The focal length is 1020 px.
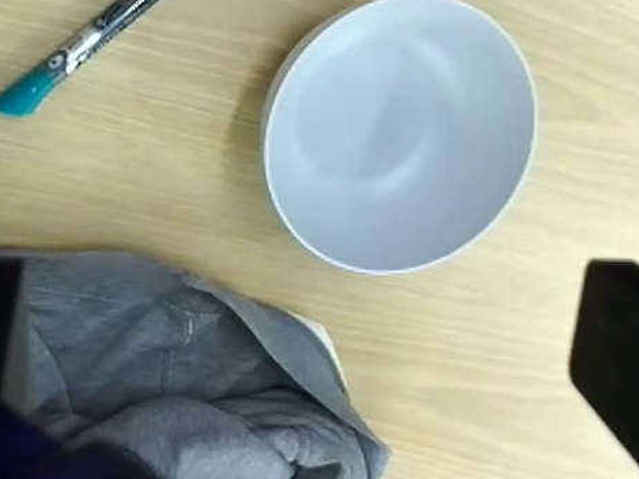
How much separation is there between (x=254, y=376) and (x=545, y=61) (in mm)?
279

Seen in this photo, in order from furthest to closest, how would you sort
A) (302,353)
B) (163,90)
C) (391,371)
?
(391,371) → (302,353) → (163,90)

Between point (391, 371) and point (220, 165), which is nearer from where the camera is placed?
point (220, 165)

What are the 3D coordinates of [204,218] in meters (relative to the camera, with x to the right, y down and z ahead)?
(-0.075, -0.013, 0.663)

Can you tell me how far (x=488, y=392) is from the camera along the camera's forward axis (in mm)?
785

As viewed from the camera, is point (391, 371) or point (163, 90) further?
point (391, 371)

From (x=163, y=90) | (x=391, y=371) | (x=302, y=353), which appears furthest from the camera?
(x=391, y=371)

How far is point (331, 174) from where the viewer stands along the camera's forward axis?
669 millimetres

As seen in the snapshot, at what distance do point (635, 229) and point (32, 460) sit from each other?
2.367ft

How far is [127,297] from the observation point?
0.649m

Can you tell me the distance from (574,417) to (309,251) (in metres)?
0.258

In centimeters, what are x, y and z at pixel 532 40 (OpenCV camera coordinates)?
(13.3, -12.9, 69.2)

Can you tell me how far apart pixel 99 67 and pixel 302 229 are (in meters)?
0.159

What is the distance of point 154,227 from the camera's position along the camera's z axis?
2.141 feet

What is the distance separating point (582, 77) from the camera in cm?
71.4

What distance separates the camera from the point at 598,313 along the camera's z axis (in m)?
0.166

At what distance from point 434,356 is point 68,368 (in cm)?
26.1

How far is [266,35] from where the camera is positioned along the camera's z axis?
631 millimetres

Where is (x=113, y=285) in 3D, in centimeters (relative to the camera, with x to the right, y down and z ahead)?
(-13.1, 3.0, 64.1)

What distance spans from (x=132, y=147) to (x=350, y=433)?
0.781 feet

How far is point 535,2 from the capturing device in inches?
26.85

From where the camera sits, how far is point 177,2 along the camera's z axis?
1.987ft
